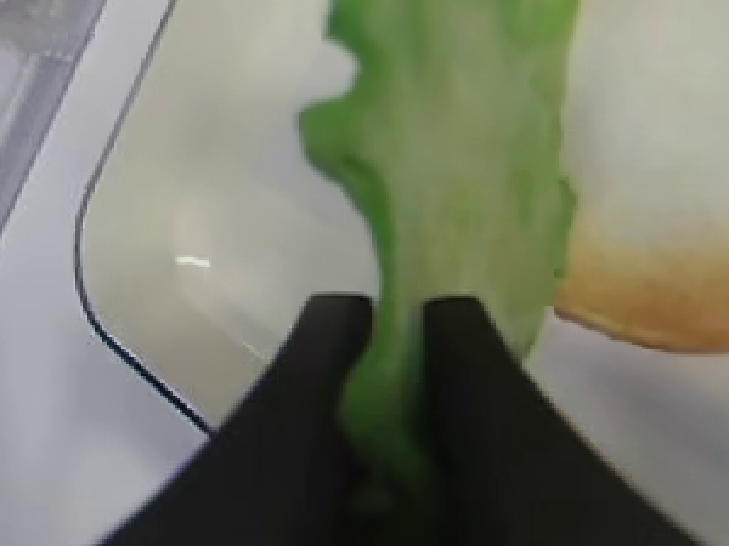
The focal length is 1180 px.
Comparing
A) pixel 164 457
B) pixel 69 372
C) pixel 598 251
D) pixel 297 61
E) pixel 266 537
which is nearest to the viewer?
pixel 266 537

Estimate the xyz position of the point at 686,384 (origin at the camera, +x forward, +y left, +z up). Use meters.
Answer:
(0.240, -0.064, -0.022)

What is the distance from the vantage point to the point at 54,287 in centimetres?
35.2

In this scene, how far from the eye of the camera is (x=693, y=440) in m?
0.240

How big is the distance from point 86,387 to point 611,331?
166 millimetres

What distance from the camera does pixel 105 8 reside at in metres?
0.347

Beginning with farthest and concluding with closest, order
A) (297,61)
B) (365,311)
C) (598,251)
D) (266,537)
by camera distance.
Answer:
1. (297,61)
2. (598,251)
3. (365,311)
4. (266,537)

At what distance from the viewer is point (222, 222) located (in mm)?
313

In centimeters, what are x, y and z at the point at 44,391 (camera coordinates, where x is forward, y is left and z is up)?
(35.1, 9.1, -3.3)

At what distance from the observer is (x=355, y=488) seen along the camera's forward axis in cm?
10.4

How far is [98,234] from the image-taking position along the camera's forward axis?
0.307 m

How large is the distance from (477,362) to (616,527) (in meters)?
0.027

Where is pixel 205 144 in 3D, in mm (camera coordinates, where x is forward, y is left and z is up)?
(313, 42, 34)

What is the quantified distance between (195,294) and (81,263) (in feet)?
0.100

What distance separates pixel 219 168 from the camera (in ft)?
1.028

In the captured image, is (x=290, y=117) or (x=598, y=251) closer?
(x=598, y=251)

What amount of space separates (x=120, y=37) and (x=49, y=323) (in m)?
0.085

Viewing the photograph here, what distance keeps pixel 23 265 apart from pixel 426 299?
0.888 feet

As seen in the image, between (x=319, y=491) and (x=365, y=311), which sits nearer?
(x=319, y=491)

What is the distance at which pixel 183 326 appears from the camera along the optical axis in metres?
0.309

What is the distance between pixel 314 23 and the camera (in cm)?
29.7

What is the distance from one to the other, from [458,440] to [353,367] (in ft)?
0.049
